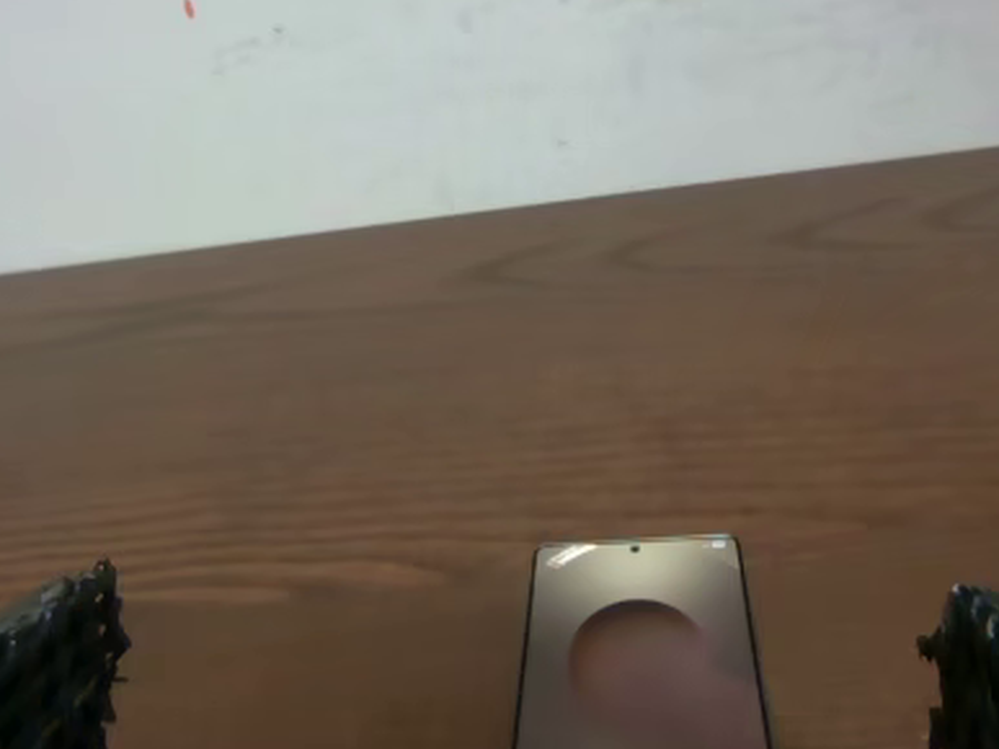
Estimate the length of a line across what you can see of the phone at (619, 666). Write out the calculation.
Actual size ≈ 7.8 cm
Edges: (522, 666), (757, 666)
Size in pixels = 757 − 522 = 235 px
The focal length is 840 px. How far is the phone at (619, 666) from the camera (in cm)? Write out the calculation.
Depth = focal length × actual size / size in pixels = 840 × 7.8 / 235 = 27.9 cm
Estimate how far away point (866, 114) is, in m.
0.59
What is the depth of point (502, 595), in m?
0.31
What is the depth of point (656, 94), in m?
0.58
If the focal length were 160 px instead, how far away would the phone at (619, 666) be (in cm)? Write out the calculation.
Depth = focal length × actual size / size in pixels = 160 × 7.8 / 235 = 5.3 cm
